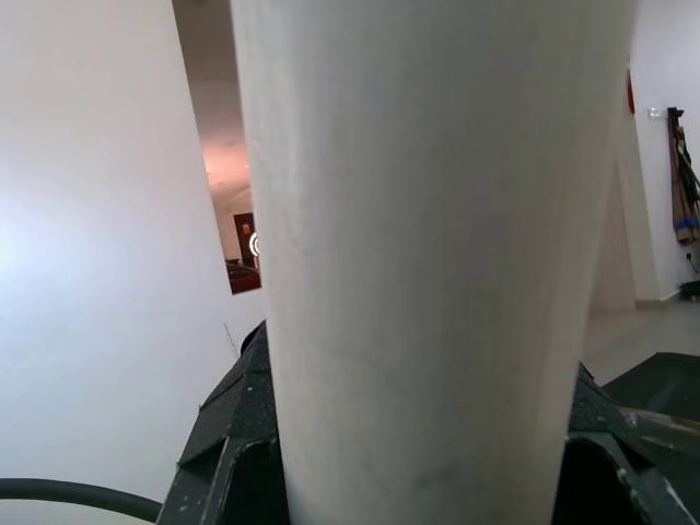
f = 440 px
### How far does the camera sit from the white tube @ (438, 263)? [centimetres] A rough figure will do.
5 cm.

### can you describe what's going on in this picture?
a big pale cylinder fills the middle of the view, right up close to the camera, with dark gripper parts on both sides of it. there's a plain white wall on the left with a narrow opening or reflection showing a warmly lit area. on the right you can see a pale floor and some dark and brown things against a far wall.

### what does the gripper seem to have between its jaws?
it seems to have a large, off-white cylinder between its jaws.

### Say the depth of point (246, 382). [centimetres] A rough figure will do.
7 cm.

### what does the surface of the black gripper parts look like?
they look dark and scuffed, with small pale specks and worn edges.

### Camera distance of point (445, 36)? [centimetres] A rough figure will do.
4 cm.

